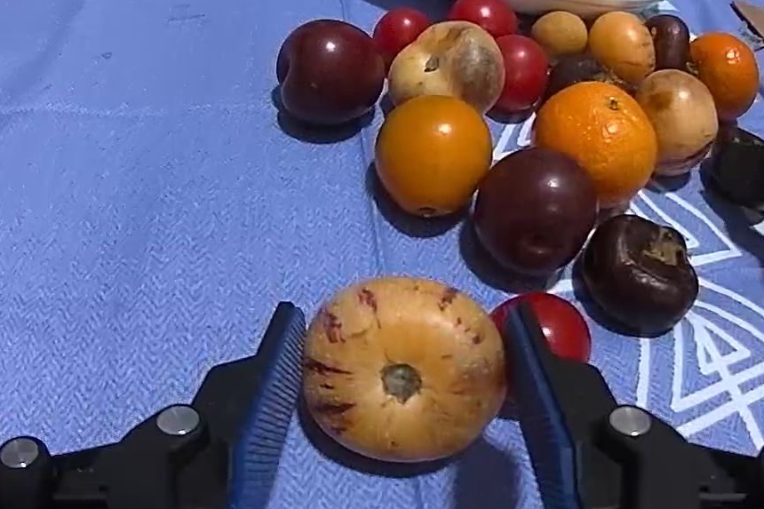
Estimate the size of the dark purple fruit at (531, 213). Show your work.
Real size ≈ 3.7 cm
Endpoints: (505, 266), (562, 154)
Size in the image = √((562 - 505)² + (266 - 154)²) = 126 px
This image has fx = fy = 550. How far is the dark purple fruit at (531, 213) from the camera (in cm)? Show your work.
Depth = focal length × real size / size in the image = 550 × 3.7 / 126 = 16.2 cm
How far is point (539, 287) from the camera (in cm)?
16.9
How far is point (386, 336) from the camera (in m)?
0.110
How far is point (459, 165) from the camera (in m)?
0.164
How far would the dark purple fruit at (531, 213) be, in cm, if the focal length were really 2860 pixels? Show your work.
Depth = focal length × real size / size in the image = 2860 × 3.7 / 126 = 84.0 cm
